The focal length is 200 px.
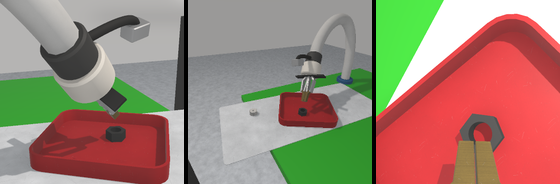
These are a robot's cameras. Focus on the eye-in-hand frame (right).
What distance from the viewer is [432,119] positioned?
0.203 metres

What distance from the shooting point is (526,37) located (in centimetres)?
19.3

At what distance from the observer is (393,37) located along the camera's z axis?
0.803ft

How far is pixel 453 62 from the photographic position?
19.0 centimetres

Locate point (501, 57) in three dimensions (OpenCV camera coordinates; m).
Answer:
(0.032, -0.033, 0.196)

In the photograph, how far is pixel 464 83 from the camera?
0.201 m

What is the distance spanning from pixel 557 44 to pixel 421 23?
15.3 cm

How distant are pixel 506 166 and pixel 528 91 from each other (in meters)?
0.068

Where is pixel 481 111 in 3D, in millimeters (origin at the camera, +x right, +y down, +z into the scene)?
(12, 18, 191)

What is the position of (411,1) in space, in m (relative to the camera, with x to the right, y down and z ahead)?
(-0.069, -0.111, 0.248)

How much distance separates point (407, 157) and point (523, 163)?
112 millimetres

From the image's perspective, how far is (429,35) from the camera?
22.8cm

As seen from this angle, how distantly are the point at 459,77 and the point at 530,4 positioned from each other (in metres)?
0.100

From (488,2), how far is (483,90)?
0.312 ft

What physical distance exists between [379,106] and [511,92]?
0.486 feet

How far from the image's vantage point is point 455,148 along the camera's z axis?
19.0 cm

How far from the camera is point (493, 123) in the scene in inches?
6.62

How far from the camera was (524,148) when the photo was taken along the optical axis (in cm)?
17.4

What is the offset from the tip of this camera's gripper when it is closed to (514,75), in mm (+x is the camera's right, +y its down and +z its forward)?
(39, -53, 55)
